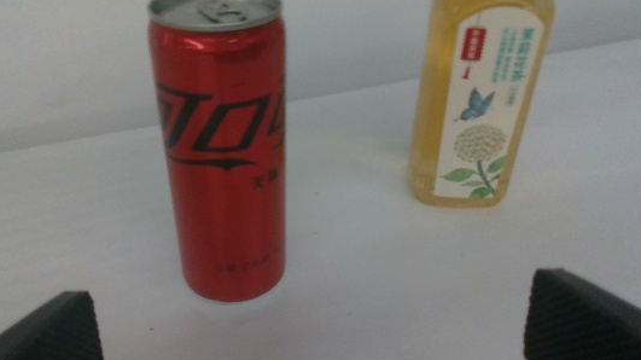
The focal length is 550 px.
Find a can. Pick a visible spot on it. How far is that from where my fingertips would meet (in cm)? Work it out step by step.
Where the fingertips would meet: at (311, 321), depth ≈ 11.9 cm
Can: at (222, 150), depth ≈ 23.1 cm
Ahead = object depth - fingertip depth = 23.1 - 11.9 = 11.2 cm
Right of the fingertips ≈ -3.4 cm
Down from the fingertips ≈ -4.5 cm
Straight-line distance = √(ahead² + right² + down²) = √(11.2² + (-3.4)² + (-4.5)²) = 12.5 cm
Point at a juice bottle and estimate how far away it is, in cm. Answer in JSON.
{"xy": [478, 91], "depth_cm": 30.2}
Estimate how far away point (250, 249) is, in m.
0.268
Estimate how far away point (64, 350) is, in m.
0.093
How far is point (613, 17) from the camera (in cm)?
62.2
